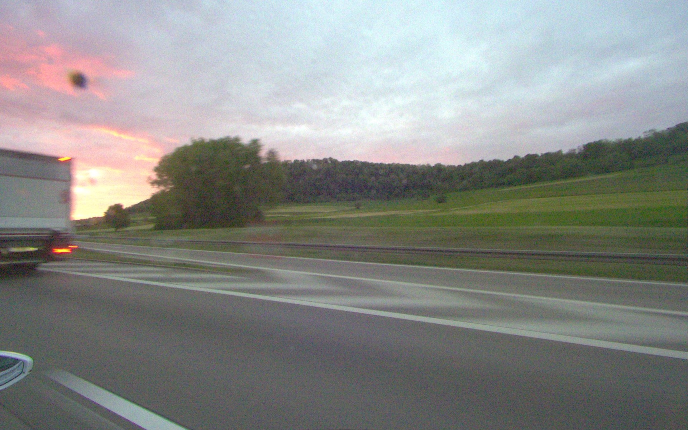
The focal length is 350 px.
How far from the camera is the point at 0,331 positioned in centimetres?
523

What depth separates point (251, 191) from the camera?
252 feet

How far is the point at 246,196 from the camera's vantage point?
74.5m

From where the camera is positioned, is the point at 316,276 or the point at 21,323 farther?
the point at 316,276

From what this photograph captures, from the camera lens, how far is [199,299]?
7.39 meters

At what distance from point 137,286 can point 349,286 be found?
558 cm

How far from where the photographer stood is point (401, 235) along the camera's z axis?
74.5 ft

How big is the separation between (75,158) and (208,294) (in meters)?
7.36

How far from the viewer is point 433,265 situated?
16280 mm

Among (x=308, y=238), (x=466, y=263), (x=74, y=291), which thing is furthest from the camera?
(x=308, y=238)

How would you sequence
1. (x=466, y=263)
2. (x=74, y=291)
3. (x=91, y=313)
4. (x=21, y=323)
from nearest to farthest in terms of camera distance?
(x=21, y=323) → (x=91, y=313) → (x=74, y=291) → (x=466, y=263)

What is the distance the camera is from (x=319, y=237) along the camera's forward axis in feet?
90.1

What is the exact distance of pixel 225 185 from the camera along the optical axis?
216 feet

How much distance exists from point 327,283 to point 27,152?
31.1ft

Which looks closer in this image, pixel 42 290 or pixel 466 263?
pixel 42 290

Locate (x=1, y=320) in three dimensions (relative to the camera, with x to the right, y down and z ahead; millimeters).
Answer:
(-5664, 1579, 5810)

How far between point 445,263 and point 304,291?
11.2 metres

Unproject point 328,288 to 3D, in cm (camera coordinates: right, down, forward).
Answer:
(-42, 162, 885)

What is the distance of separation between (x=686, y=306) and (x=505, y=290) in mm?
3215

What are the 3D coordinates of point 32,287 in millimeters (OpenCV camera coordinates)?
(-8178, 1661, 9231)

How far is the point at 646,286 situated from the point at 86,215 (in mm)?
16568

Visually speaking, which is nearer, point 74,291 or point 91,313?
point 91,313

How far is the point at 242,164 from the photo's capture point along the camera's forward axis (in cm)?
7055
